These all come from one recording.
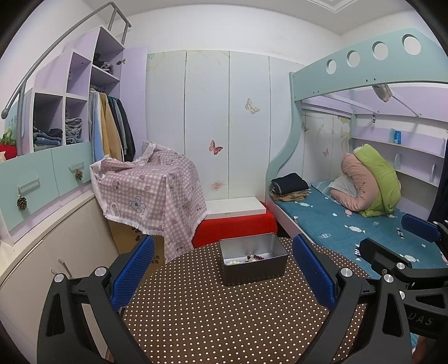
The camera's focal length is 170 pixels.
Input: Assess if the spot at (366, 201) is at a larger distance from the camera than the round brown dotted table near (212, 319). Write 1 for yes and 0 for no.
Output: 1
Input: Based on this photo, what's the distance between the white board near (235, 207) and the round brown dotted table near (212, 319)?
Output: approx. 126.1 centimetres
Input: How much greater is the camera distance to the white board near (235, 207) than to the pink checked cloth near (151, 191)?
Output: approx. 71.2 centimetres
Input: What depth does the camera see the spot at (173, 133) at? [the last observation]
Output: approx. 145.8 centimetres
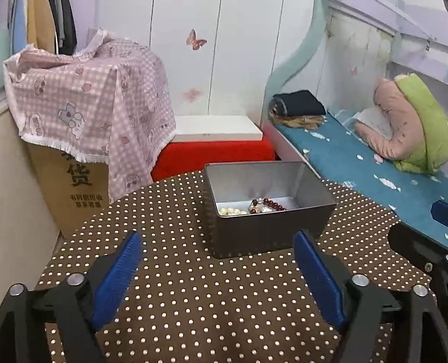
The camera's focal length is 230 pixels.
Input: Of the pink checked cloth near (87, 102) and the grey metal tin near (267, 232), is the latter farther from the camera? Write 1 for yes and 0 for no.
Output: 0
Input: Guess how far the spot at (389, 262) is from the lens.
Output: approx. 25.1 centimetres
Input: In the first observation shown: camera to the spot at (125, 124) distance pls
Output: approx. 116.8 centimetres
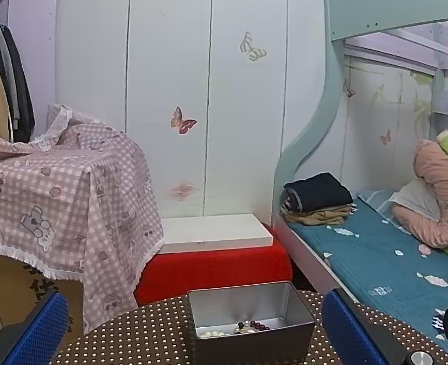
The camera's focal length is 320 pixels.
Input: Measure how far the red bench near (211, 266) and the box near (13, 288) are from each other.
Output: approx. 82.2 centimetres
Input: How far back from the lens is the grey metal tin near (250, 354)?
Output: approx. 32.9 centimetres
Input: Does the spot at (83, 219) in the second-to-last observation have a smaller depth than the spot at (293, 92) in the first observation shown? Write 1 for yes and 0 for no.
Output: 1
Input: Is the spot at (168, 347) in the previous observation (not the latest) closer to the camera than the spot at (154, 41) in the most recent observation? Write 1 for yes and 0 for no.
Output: 1
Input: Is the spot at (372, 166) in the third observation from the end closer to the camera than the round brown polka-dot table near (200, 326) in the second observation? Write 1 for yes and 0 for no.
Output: 0
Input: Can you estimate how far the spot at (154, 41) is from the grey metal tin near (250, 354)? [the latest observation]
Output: approx. 145.1 centimetres
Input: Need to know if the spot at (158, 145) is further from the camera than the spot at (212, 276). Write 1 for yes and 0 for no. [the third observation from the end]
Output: 1
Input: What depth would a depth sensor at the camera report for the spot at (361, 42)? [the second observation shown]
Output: approx. 134.4 centimetres
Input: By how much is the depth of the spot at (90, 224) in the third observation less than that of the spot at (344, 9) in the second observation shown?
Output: 37.3 centimetres
